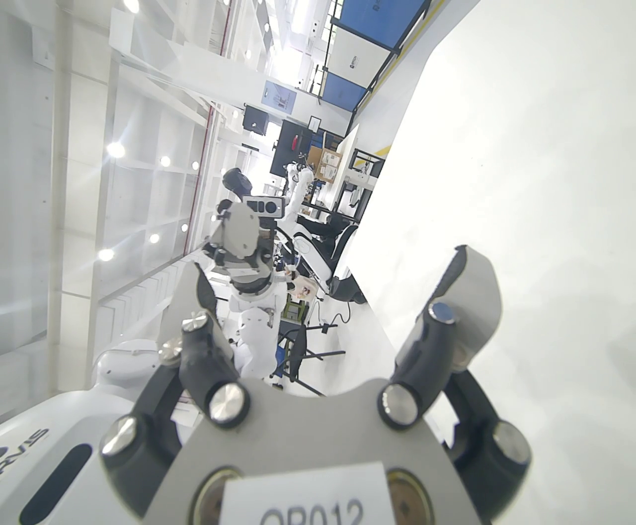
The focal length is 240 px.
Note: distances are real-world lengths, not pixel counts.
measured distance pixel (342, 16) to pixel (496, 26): 377.8 centimetres.
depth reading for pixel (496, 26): 32.9 centimetres.
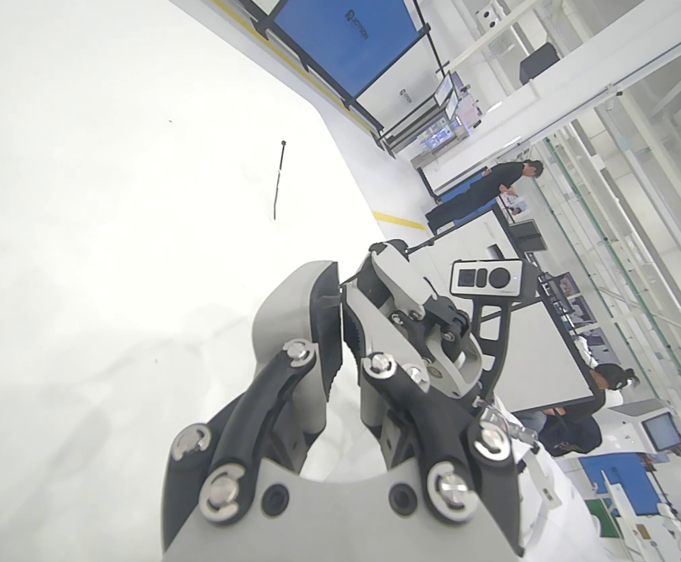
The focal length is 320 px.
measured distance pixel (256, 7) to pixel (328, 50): 67.7 centimetres.
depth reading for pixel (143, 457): 16.3 centimetres.
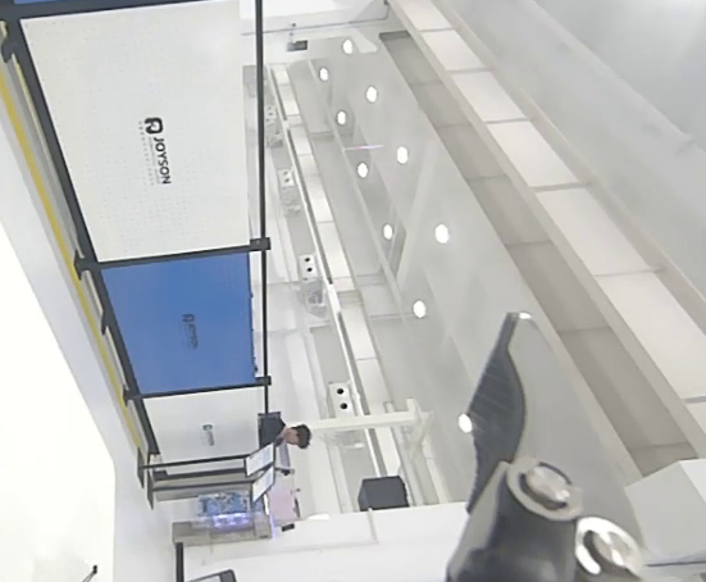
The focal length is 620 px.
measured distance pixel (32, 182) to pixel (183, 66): 79.1 centimetres.
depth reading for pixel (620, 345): 461.1 centimetres.
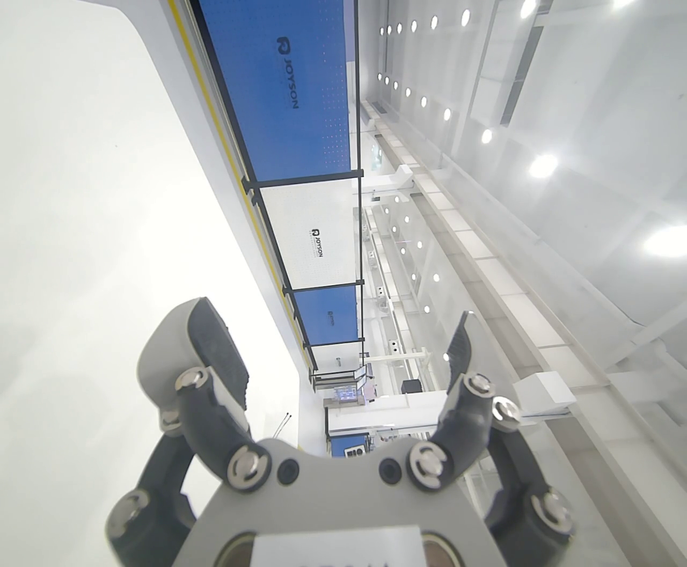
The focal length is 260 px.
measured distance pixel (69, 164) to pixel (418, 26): 1088.6 centimetres.
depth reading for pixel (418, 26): 701.9 centimetres.
